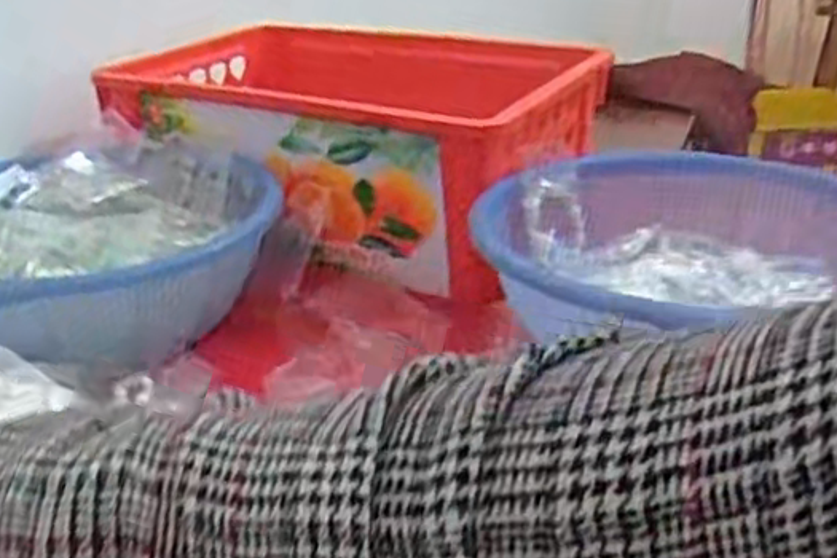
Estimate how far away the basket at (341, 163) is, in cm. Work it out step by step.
Edge pixels: (94, 97), (592, 137)
Physical span ≈ 43.0 cm
Span in the image = √((592 − 94)² + (137 − 97)²) = 500 px
Focal length ≈ 990 px
Distance = focal length × physical span ÷ span in the image = 990 × 43.0 ÷ 500 = 85.1 cm
